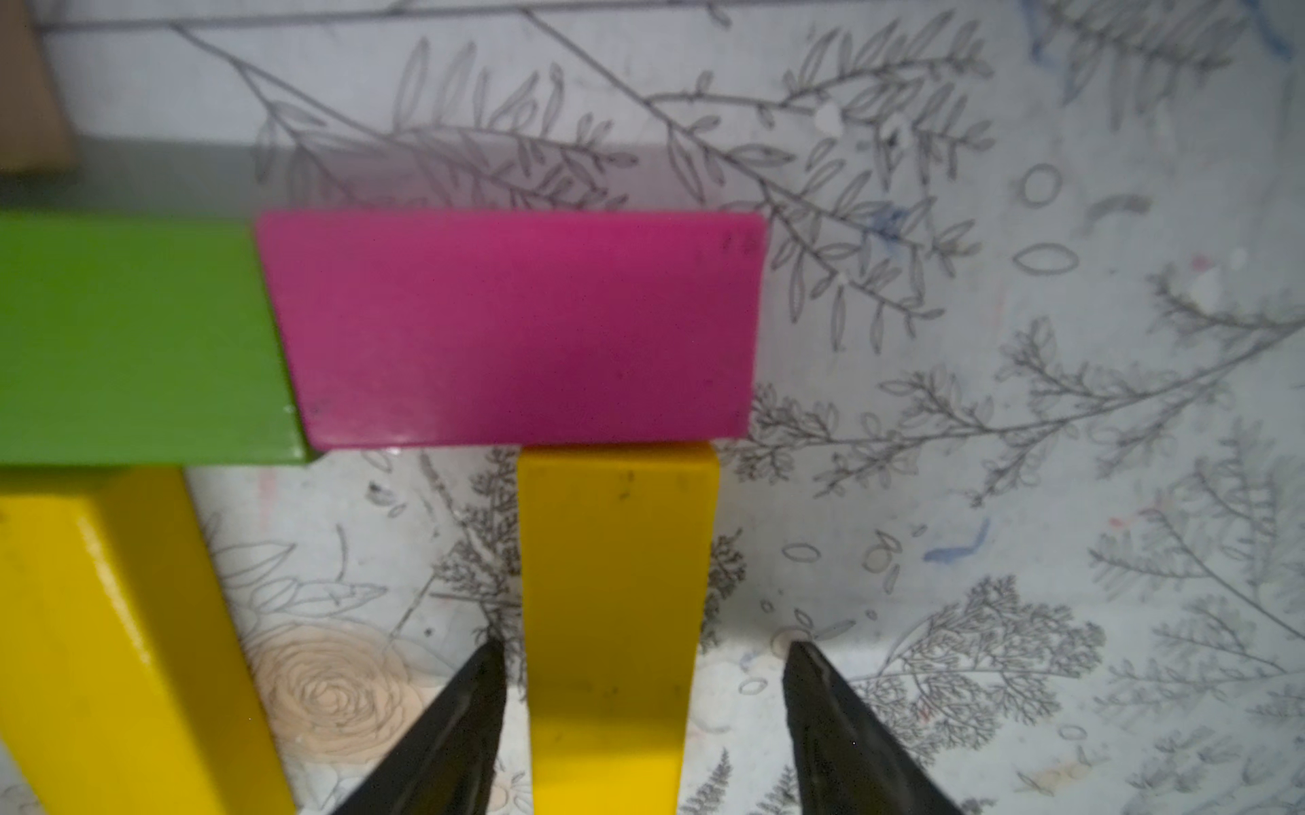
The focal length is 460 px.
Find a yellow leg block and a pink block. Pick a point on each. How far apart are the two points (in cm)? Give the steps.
Yellow leg block: pixel (618, 507), depth: about 6.9 cm
Pink block: pixel (469, 327), depth: about 5.8 cm
Gap across the image: about 3.0 cm
Depth gap = 6.9 - 5.8 = 1.1 cm
Straight-line distance = sqrt(gap across the image^2 + depth gap^2) = sqrt(3.0^2 + 1.1^2) = 3.2 cm
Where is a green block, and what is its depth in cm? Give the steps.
Location: (143, 366)
Edges: (154, 219), (154, 463)
Span in the image = 463 - 219 = 244 px
Actual span: about 3.0 cm
Depth = focal length * actual span / span in the image = 460 * 3.0 / 244 = 5.7 cm
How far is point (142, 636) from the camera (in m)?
0.072
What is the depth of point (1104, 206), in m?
0.074
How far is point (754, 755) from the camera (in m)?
0.113
